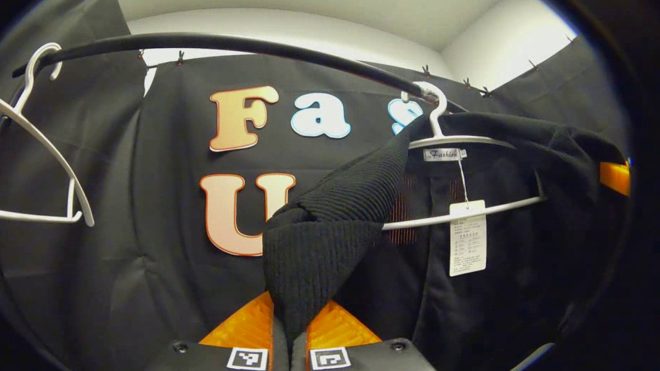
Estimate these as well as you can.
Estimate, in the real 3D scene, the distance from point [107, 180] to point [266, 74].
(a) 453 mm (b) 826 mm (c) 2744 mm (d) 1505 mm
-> (b) 826 mm
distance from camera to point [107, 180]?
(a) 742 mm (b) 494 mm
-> (b) 494 mm
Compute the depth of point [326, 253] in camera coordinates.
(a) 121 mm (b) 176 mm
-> (a) 121 mm
